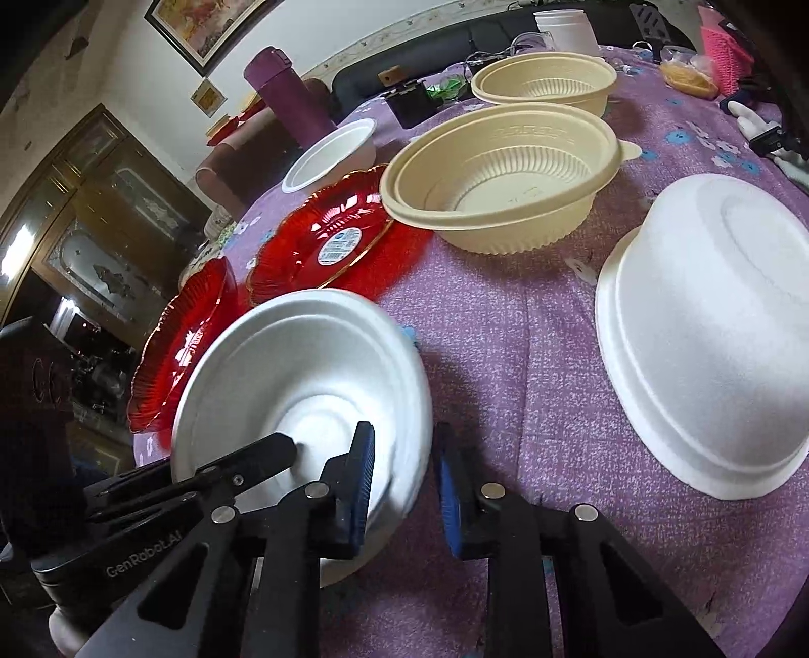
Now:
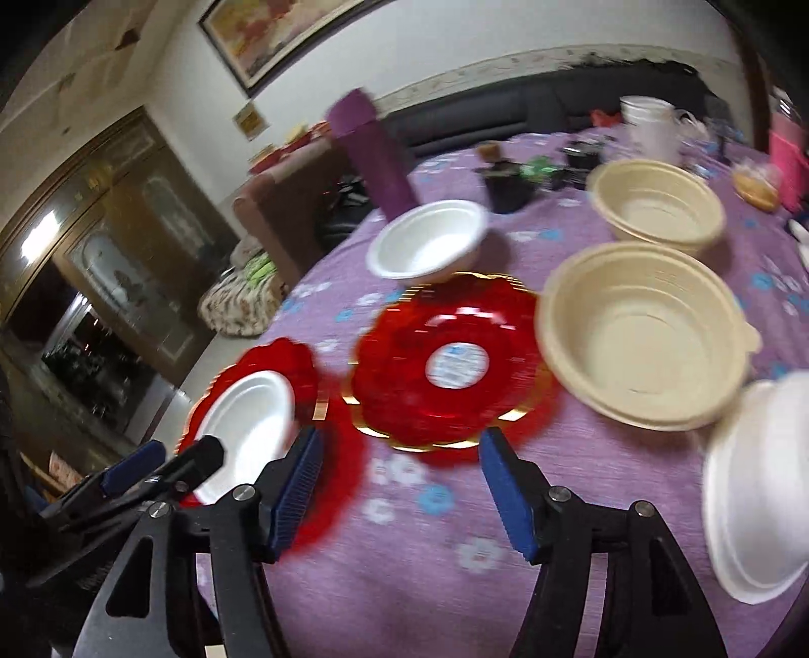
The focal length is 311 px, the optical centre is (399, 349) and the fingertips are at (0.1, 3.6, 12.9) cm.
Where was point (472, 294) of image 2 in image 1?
[358, 188]
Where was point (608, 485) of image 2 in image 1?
[465, 318]
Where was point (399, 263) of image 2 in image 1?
[304, 180]
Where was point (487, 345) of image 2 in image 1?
[366, 225]
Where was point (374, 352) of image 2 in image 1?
[275, 251]
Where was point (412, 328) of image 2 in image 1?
[308, 227]
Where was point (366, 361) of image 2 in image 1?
[267, 259]
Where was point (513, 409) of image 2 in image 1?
[363, 258]
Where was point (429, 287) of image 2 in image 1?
[323, 190]
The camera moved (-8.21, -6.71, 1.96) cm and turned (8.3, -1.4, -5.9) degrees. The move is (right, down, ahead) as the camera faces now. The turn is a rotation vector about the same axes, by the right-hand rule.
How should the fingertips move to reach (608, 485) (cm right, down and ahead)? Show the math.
Same point in image 1: (465, 318)
Lens distortion: too large to triangulate
Depth by eye ≈ 13.4 cm
Right of the camera ≈ 11.8 cm
Down from the camera ≈ 7.7 cm
Offset = (right, down, depth) − fingertips = (11.8, 7.7, 13.4) − (0.1, 3.6, 12.9) = (11.7, 4.1, 0.5) cm
Between the fingers? no
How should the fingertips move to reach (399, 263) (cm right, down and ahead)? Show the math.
Same point in image 1: (304, 180)
Lens distortion: too large to triangulate
Depth by eye ≈ 34.4 cm
Right of the camera ≈ 0.0 cm
Down from the camera ≈ -9.8 cm
Offset = (right, down, depth) − fingertips = (0.0, -9.8, 34.4) − (0.1, 3.6, 12.9) = (-0.1, -13.4, 21.5) cm
Between the fingers? no
